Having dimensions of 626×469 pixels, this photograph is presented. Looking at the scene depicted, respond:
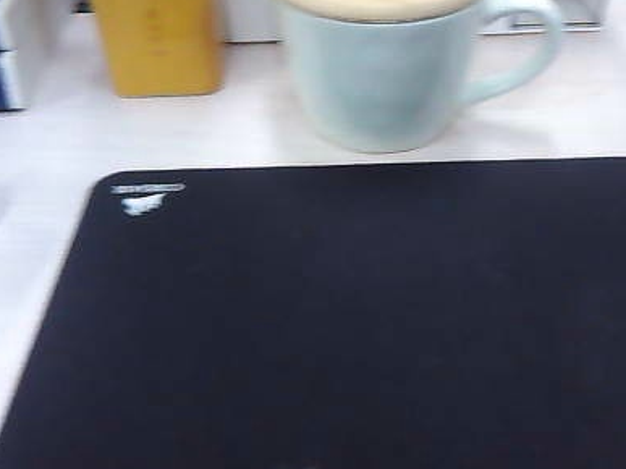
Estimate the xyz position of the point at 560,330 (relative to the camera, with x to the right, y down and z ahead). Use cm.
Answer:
(8.8, 3.4, 25.8)

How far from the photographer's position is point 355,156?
35.2 centimetres

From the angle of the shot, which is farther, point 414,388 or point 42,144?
point 42,144

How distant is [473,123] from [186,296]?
174 millimetres

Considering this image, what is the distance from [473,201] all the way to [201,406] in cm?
14.6

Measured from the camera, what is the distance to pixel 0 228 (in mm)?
324

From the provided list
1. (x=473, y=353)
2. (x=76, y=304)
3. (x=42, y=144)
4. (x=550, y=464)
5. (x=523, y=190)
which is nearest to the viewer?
(x=550, y=464)

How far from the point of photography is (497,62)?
41.6 cm

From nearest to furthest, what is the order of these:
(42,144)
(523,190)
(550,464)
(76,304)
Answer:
(550,464)
(76,304)
(523,190)
(42,144)

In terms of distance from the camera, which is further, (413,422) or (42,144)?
(42,144)

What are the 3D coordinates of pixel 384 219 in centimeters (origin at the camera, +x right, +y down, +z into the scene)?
(3.0, -0.6, 30.9)

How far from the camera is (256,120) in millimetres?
381

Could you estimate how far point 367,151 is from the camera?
35.2 cm

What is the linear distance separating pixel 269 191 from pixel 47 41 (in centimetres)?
19.3

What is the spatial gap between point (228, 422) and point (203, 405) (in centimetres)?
1.1

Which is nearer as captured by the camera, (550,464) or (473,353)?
(550,464)

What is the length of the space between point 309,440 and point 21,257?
0.151m

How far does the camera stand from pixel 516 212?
12.15 inches

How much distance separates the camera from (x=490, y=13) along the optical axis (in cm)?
31.7

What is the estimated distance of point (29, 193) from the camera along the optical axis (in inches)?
13.47

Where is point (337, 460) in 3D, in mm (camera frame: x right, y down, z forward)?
(8, 68, 226)

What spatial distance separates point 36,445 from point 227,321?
72 millimetres

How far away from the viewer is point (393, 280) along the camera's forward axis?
28.1 centimetres
